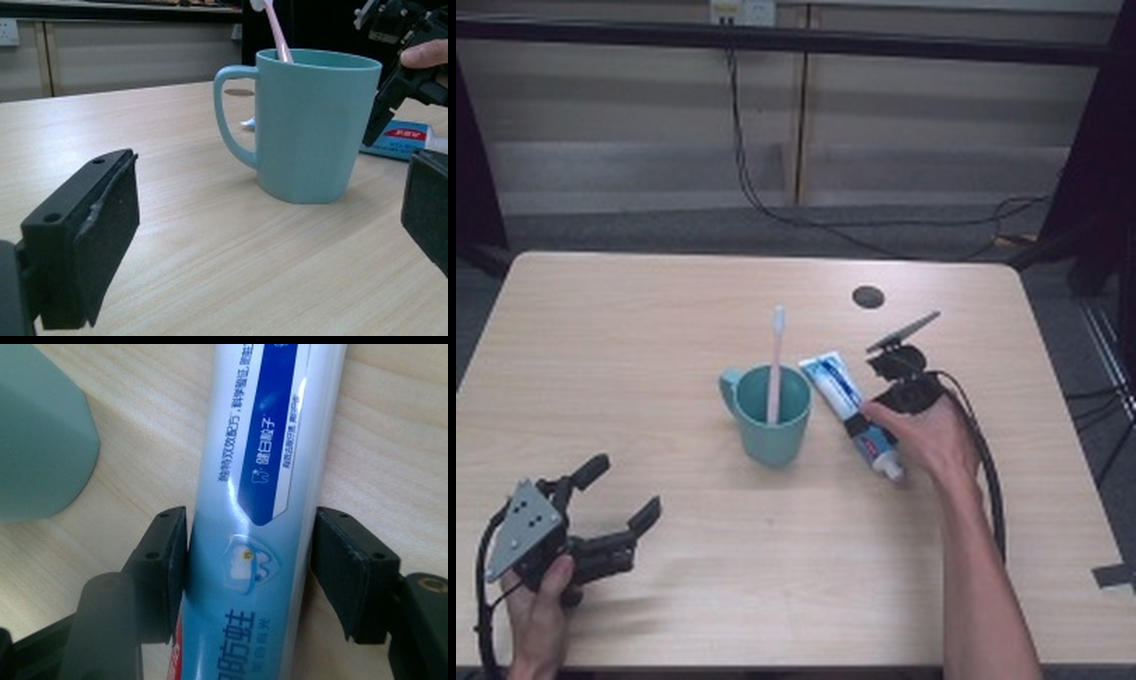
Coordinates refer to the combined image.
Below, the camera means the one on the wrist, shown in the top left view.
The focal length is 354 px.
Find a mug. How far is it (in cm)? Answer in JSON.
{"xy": [314, 126], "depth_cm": 22.9}
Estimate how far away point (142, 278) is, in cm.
18.0
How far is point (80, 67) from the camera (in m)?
1.403
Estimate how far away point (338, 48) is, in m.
1.295
